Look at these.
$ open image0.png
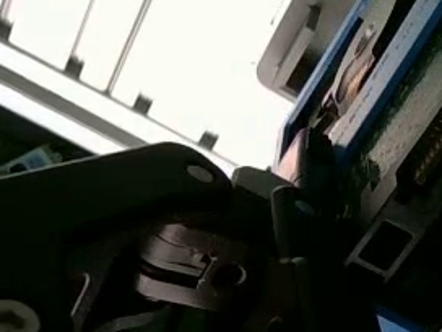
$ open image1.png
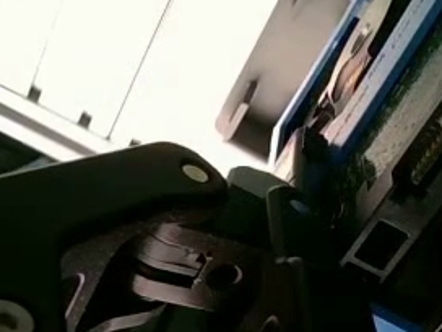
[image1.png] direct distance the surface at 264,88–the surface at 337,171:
0.32 metres
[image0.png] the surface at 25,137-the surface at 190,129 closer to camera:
the surface at 190,129
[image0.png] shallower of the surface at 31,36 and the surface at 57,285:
the surface at 57,285
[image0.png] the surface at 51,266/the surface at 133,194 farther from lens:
the surface at 133,194
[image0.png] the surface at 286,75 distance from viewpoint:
0.30 metres
